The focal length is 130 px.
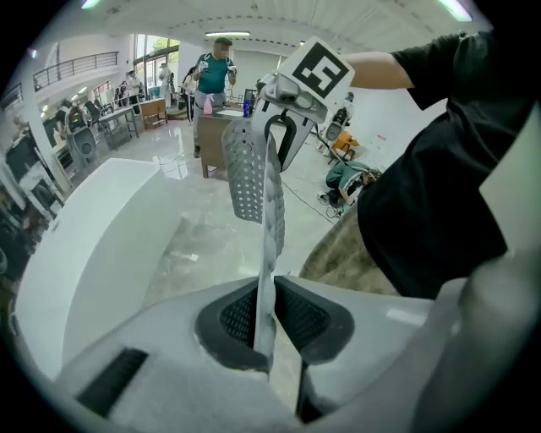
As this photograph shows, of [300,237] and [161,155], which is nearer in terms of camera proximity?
[300,237]

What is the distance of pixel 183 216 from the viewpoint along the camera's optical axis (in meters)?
1.08

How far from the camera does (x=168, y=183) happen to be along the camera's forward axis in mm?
1284

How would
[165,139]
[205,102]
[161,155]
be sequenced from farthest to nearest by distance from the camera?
[165,139] > [161,155] > [205,102]

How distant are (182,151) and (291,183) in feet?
6.23

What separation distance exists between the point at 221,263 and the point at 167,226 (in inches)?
20.63

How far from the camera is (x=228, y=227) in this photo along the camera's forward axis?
112.6 cm

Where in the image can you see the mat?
[259,195]

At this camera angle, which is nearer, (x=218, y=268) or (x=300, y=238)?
(x=218, y=268)

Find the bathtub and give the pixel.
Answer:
[76, 253]

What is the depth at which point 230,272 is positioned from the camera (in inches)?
34.99

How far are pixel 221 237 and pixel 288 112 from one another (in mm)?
1064

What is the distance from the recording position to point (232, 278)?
0.86 meters

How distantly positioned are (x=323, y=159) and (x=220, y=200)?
8.087 ft

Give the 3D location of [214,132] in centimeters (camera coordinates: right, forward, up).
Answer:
(-55.2, 104.2, 78.8)

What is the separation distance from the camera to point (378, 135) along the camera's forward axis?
173.6 centimetres

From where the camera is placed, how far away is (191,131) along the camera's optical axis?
238.0 centimetres

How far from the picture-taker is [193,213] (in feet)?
3.68

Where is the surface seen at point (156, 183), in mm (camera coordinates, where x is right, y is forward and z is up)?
(-745, 649, 202)
